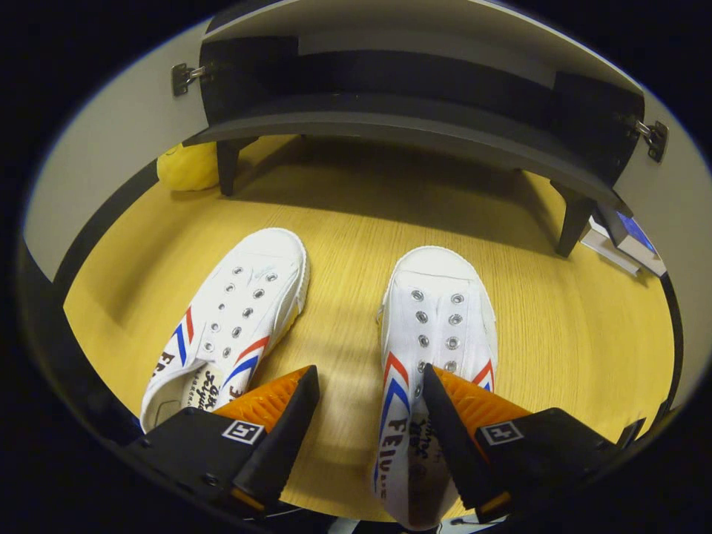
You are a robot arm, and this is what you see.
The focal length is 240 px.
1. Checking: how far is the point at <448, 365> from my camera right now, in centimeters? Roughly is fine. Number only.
13
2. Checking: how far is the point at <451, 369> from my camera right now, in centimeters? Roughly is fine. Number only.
12
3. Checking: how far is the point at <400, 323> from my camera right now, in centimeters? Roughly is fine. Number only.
14
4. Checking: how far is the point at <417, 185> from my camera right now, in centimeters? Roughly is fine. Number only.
29
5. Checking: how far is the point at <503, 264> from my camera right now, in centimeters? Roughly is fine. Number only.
21
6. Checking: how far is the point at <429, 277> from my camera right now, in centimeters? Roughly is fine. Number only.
16
